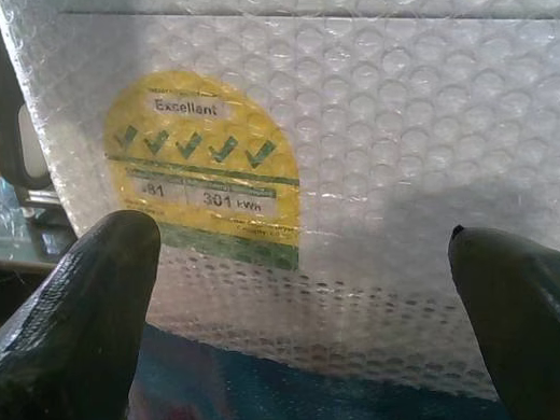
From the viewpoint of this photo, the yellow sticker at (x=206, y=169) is 17 cm away.
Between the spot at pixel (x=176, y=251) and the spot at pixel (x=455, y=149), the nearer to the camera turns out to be the spot at pixel (x=455, y=149).
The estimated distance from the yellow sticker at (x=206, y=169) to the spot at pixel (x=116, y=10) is 6 cm.
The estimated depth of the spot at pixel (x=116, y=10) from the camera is 13 cm.
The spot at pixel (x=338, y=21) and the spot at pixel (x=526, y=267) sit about 8 cm from each other.
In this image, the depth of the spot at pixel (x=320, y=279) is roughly 18 cm.
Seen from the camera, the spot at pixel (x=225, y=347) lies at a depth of 24 cm.
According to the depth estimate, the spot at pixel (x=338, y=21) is 12 cm from the camera.
